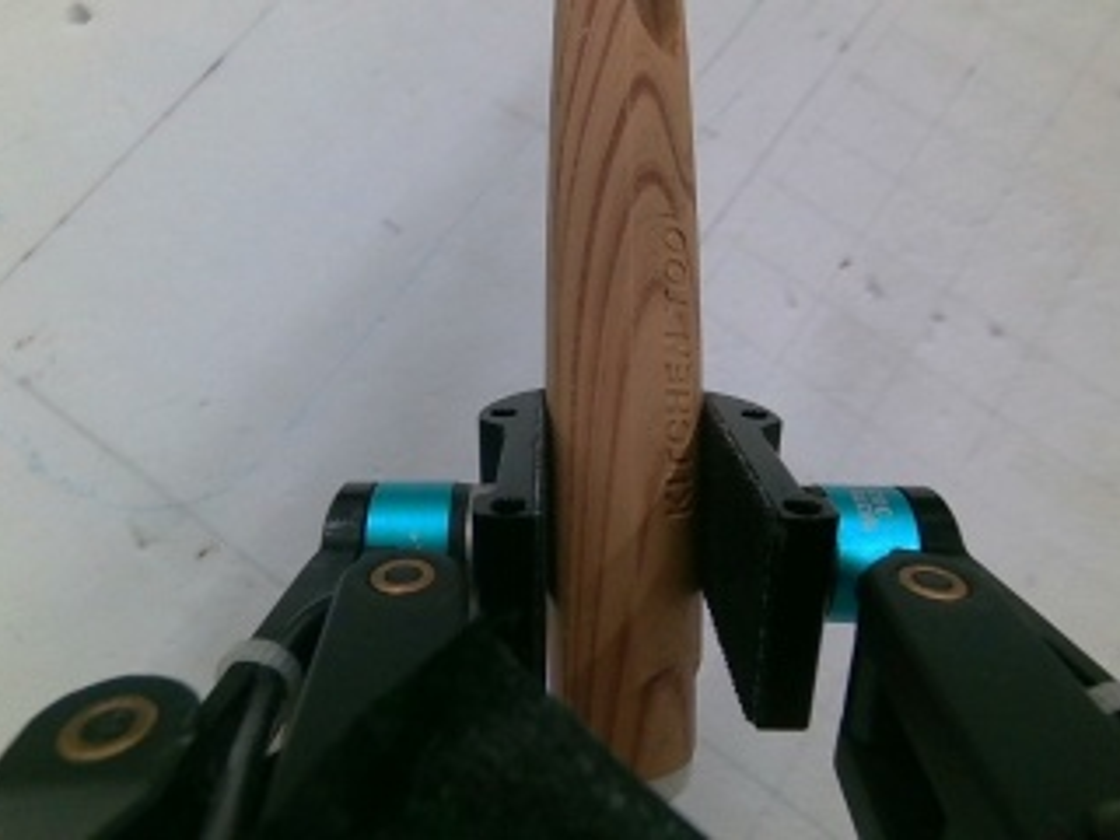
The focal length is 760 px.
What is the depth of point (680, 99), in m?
0.091
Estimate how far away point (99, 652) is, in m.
0.154
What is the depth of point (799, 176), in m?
0.188
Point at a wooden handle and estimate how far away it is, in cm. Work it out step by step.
Location: (624, 229)
Endpoints: (547, 388), (698, 388)
Size in the image = 698 − 547 = 151 px
Physical size ≈ 1.7 cm
Distance = focal length × physical size / size in the image = 760 × 1.7 / 151 = 8.6 cm
